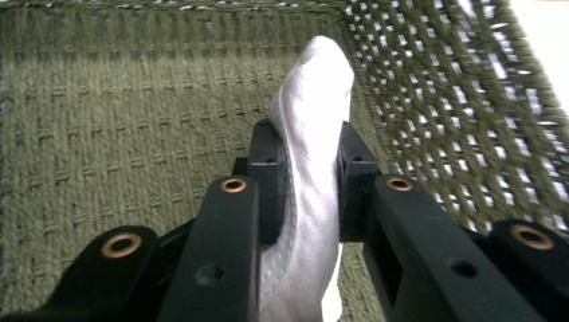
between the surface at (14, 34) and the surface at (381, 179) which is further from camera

surface at (14, 34)

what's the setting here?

Inside an olive-green woven basket

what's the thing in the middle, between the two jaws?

It's a piece of white cloth.

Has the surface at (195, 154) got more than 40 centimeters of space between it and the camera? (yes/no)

no

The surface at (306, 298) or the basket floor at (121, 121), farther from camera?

basket floor at (121, 121)

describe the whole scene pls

A black gripper with copper-coloured round fittings has its two jaws closed on some white fabric. Behind it is an olive-green woven surface, with a more open weave rising on the right. A bright, pale area shows in the top right corner.

